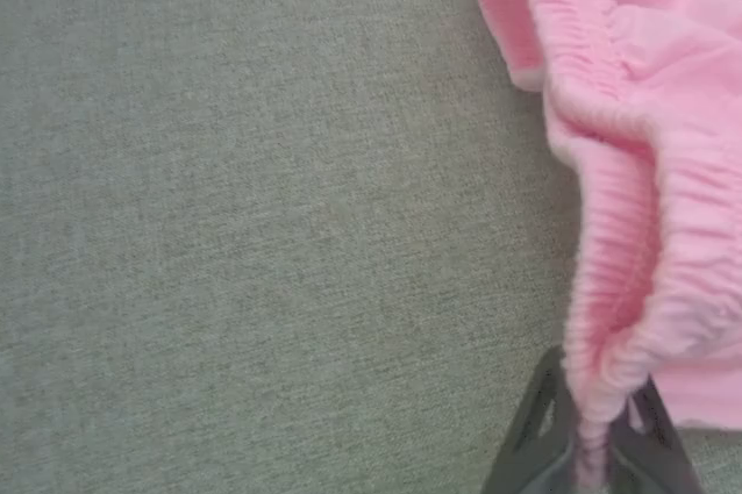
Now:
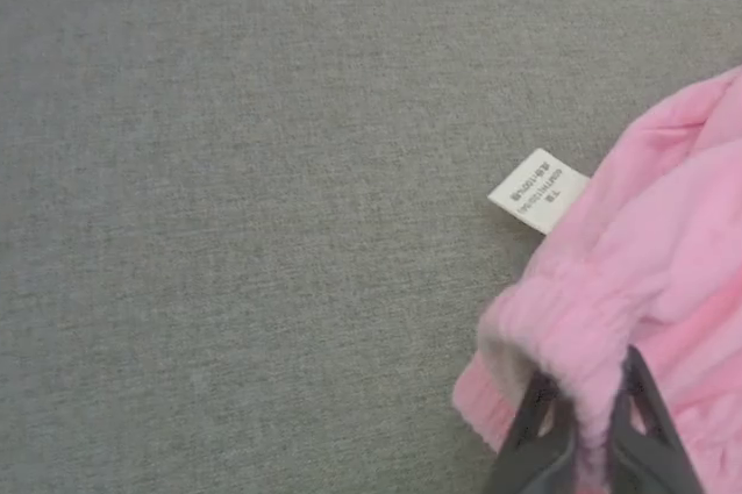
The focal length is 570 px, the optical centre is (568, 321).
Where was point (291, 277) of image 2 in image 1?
[101, 253]
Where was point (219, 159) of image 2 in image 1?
[38, 143]
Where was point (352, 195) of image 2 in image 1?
[169, 165]
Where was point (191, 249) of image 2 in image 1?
[5, 234]
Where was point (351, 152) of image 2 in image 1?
[171, 122]
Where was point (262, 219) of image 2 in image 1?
[75, 197]
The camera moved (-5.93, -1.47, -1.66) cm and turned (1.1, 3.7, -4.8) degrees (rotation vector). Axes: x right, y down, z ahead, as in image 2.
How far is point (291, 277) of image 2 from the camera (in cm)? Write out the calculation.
Match in image 1: (101, 253)
Lens distortion: too large to triangulate
Estimated depth ≈ 16.6 cm
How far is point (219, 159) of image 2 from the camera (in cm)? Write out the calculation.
Match in image 1: (38, 143)
Lens distortion: too large to triangulate
Estimated depth ≈ 17.5 cm
